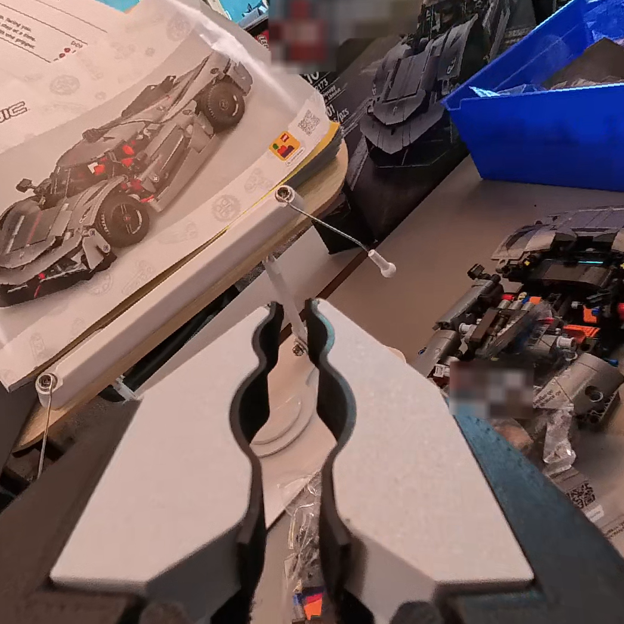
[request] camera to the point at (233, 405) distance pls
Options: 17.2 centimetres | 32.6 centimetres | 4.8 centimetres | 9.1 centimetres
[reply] 9.1 centimetres
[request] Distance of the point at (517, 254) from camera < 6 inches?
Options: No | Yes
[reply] No
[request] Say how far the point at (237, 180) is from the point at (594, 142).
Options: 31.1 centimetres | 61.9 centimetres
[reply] 31.1 centimetres
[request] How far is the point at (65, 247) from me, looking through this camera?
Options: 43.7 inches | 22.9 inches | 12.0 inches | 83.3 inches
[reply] 12.0 inches
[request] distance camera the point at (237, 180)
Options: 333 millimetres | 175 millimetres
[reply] 333 millimetres
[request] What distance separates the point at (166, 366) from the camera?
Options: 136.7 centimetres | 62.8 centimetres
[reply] 62.8 centimetres
